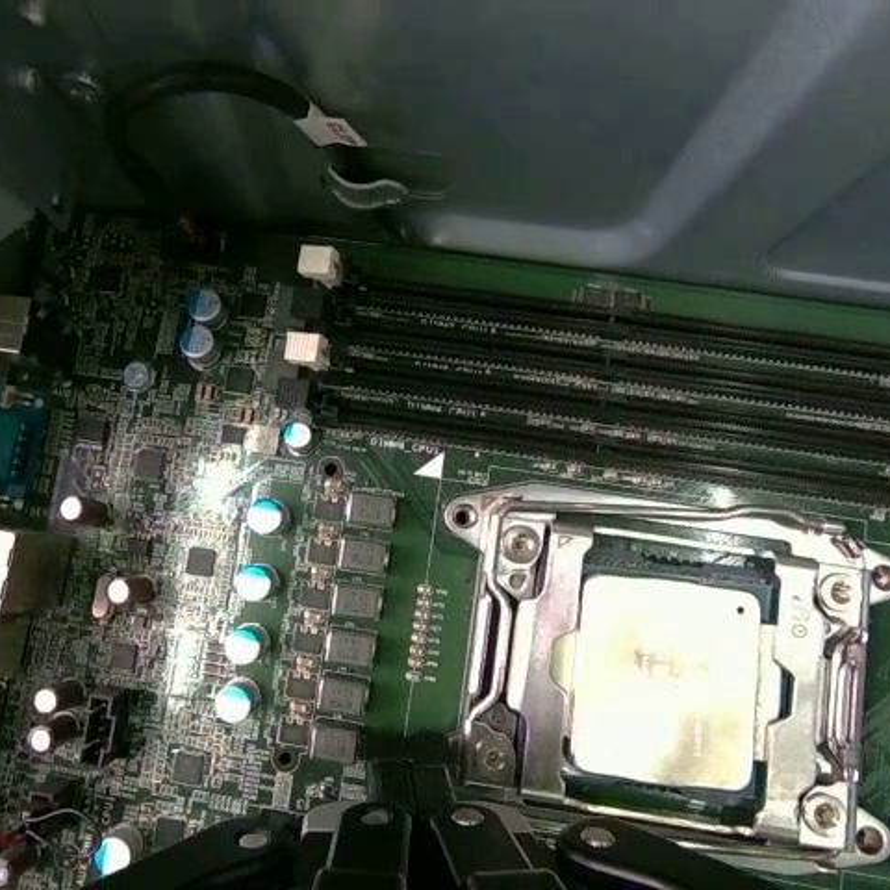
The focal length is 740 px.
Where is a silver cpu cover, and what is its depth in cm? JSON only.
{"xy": [699, 685], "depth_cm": 15.4}
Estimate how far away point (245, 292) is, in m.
0.18
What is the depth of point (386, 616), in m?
0.17
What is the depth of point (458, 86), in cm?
12.5
